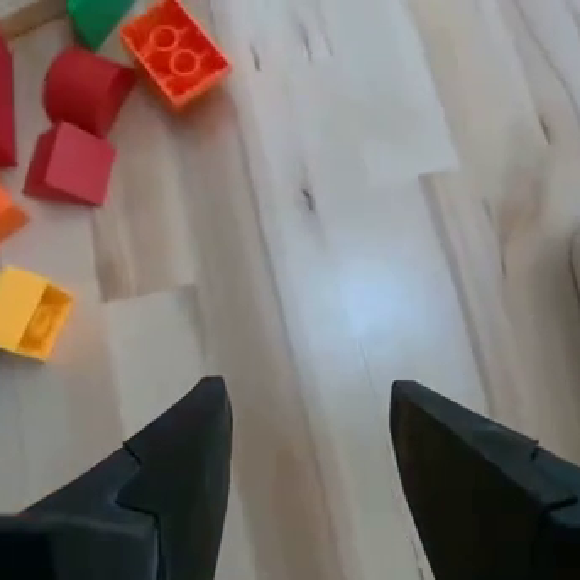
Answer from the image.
To tow the small red block near (88, 82) further from the centre of the photo, which side of it should the rope be tied to, right or left?
Left
Which image half, left or right, should the arm drop a lid in so it shares a side with the small red block near (88, 82)?
Left
